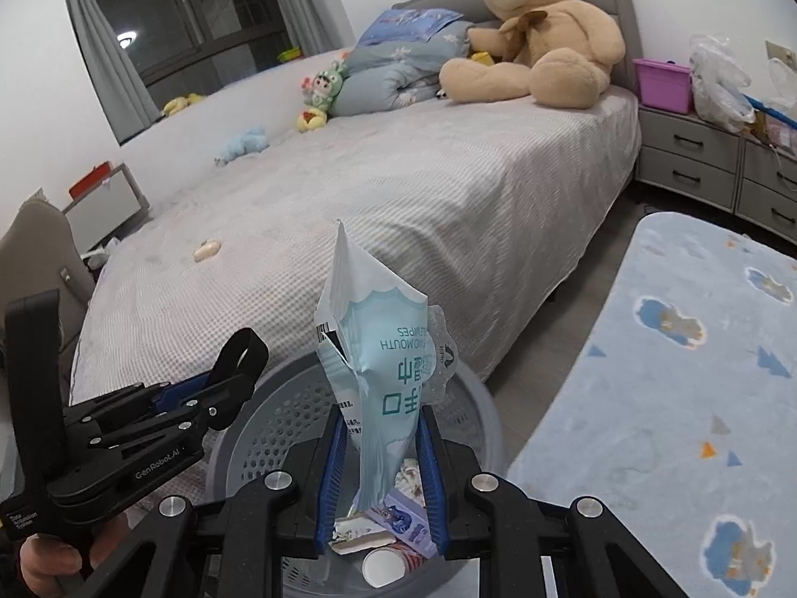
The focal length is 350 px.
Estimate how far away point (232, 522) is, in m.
0.061
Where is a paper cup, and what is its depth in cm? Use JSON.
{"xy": [391, 562], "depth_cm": 33.5}
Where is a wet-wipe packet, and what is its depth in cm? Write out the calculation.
Location: (375, 350)
Opposite edges: (325, 371), (435, 352)
Apparent span = sqrt((435 - 325)^2 + (371 - 352)^2) = 112 px
Real span: about 3.7 cm
Distance = focal length * real span / apparent span = 350 * 3.7 / 112 = 11.6 cm
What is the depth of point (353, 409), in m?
0.109
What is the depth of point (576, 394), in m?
0.254
